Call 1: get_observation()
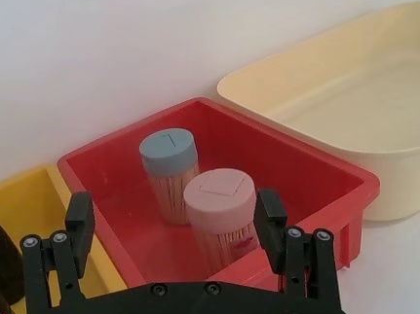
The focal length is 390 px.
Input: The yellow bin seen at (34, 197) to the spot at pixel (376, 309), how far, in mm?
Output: Estimated: 326 mm.
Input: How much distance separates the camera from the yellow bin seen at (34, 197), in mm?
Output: I'd estimate 382 mm.
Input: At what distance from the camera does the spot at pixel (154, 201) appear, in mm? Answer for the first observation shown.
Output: Approximately 419 mm.
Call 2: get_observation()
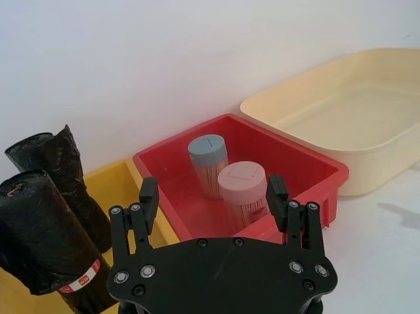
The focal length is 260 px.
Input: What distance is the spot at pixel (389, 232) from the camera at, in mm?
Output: The camera is 295 mm from the spot at pixel (389, 232).
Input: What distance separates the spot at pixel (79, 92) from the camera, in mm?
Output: I'd say 357 mm.
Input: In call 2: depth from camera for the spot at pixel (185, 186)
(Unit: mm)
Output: 422 mm.
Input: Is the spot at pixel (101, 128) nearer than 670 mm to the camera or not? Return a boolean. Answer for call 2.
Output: True
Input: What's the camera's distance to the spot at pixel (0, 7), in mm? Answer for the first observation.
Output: I'd say 333 mm.
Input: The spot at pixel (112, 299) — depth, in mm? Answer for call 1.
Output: It's roughly 113 mm from the lens.
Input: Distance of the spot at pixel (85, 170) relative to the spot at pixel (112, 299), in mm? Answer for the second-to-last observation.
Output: approx 310 mm
